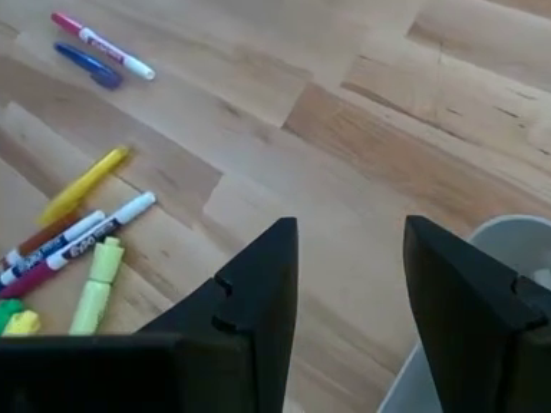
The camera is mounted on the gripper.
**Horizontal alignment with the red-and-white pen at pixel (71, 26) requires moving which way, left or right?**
Left, as far as I can tell.

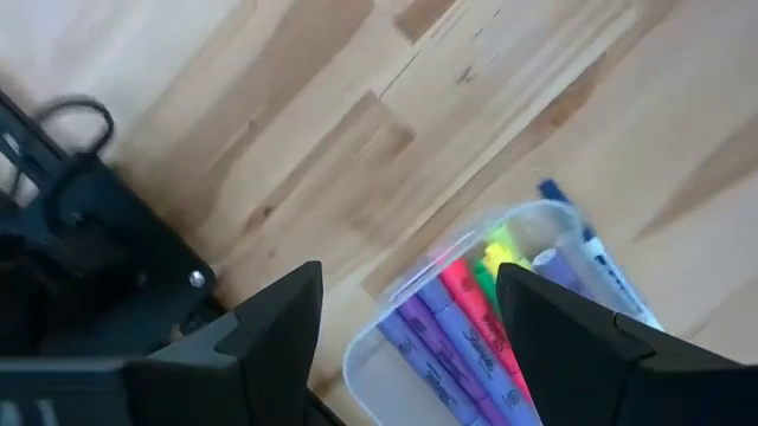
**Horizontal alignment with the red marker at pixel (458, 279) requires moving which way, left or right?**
Right, as far as I can tell.

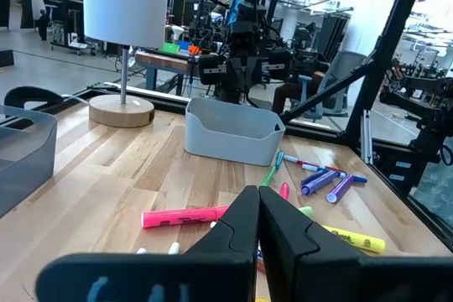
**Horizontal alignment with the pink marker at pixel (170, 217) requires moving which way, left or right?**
Left, as far as I can tell.

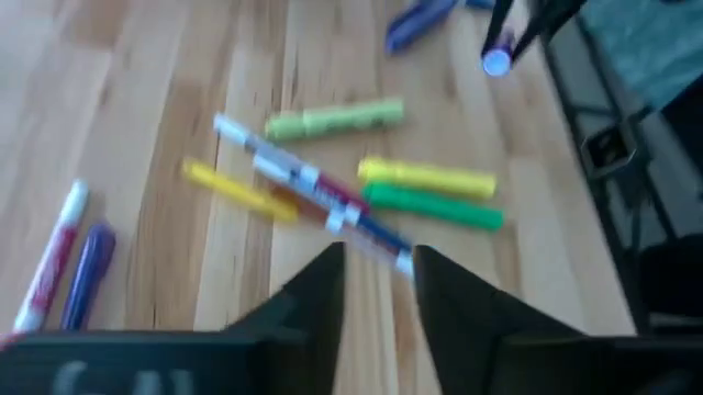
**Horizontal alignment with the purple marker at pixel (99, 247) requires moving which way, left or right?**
Left, as far as I can tell.

